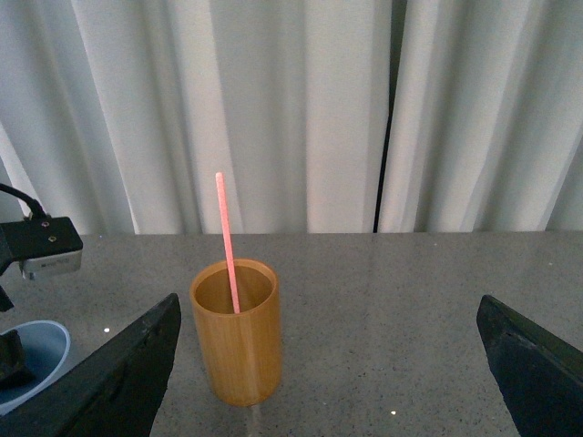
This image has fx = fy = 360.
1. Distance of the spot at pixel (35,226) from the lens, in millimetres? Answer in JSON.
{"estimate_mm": 280}
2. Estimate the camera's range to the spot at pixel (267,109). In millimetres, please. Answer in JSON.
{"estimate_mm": 558}
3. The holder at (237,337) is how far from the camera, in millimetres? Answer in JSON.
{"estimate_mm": 311}
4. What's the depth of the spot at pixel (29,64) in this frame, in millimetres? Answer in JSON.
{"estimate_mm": 519}
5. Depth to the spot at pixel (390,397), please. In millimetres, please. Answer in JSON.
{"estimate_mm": 373}
